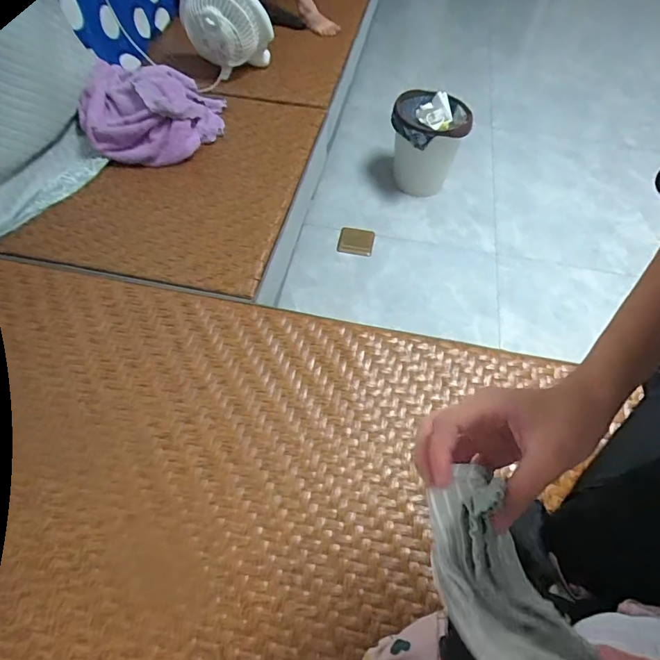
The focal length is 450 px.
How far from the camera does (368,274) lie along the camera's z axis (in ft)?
4.738

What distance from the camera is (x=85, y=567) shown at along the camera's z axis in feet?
1.939

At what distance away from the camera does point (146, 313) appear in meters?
0.813

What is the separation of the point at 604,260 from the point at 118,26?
1672mm

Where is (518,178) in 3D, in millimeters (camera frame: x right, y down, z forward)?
(763, -614, 1805)

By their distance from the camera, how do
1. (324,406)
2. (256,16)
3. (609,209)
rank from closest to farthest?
(324,406), (256,16), (609,209)

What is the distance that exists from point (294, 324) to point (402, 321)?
2.056 feet

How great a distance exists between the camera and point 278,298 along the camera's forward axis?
1.333 metres

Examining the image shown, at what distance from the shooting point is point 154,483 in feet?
2.140

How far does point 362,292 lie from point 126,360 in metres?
0.801

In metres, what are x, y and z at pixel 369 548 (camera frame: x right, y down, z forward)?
(0.056, 0.305, 0.622)

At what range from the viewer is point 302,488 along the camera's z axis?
66.2 centimetres

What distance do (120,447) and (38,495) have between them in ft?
0.404

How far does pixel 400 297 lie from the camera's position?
1.405m

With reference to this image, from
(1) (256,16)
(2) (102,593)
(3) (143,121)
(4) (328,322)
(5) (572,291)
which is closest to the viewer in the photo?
(2) (102,593)

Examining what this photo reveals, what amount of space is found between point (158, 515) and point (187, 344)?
28.3 cm

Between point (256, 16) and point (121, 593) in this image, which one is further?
point (256, 16)

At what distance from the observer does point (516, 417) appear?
0.293m

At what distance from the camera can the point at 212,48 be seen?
117.5 centimetres

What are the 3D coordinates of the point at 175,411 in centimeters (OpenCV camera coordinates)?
(-24.8, 13.1, 71.6)

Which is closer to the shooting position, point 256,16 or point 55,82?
point 55,82

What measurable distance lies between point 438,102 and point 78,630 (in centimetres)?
163.7

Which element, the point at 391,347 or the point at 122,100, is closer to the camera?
the point at 391,347
